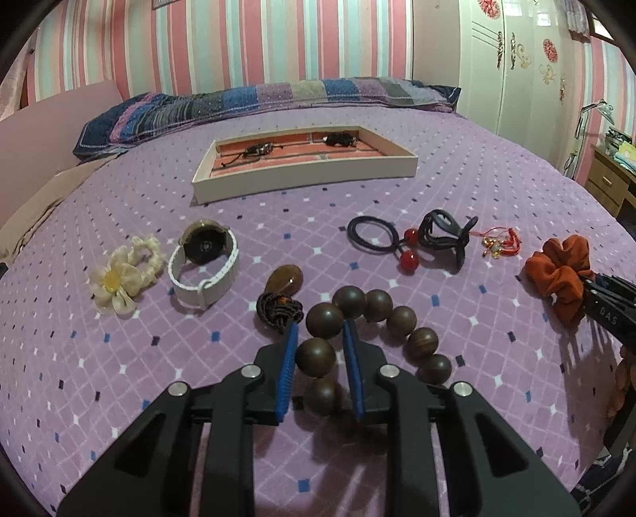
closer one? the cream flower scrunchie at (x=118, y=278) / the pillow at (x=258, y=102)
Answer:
It's the cream flower scrunchie.
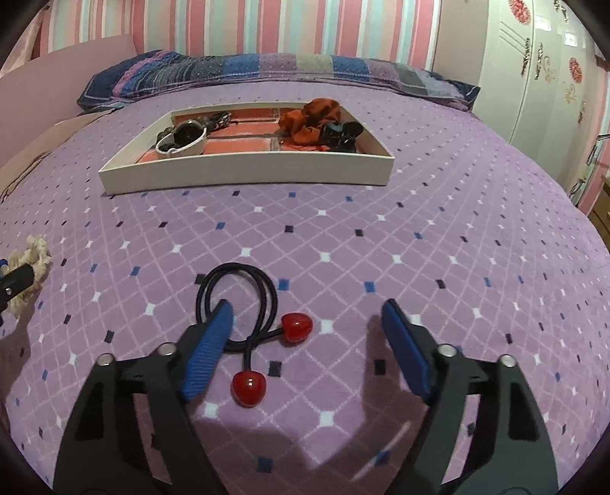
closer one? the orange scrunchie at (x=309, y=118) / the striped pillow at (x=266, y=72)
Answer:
It's the orange scrunchie.
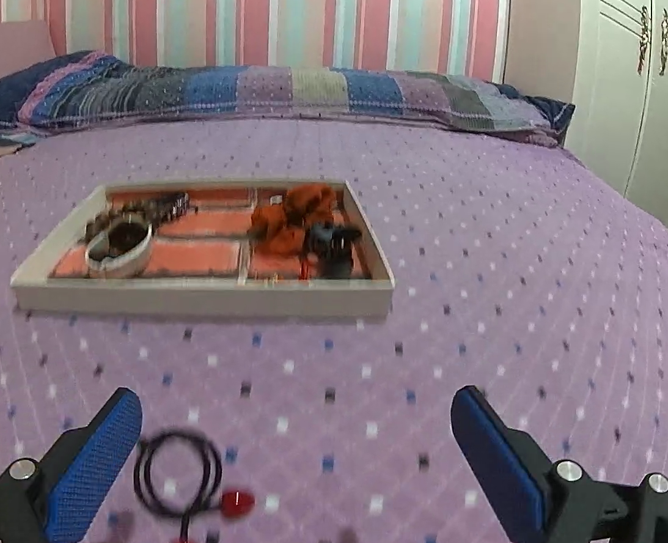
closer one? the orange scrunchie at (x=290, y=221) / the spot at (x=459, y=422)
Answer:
It's the spot at (x=459, y=422).
